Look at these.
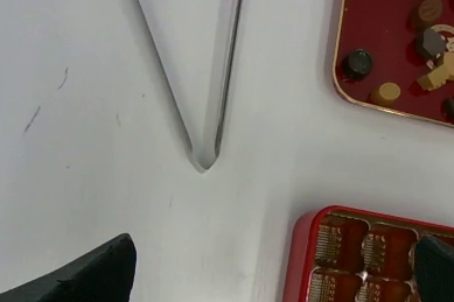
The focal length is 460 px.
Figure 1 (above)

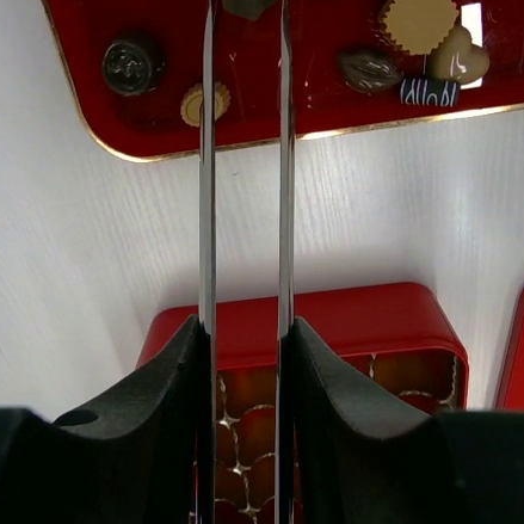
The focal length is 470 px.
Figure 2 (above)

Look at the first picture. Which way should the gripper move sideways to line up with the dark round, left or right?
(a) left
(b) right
b
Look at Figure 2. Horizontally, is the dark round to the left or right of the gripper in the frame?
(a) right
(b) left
b
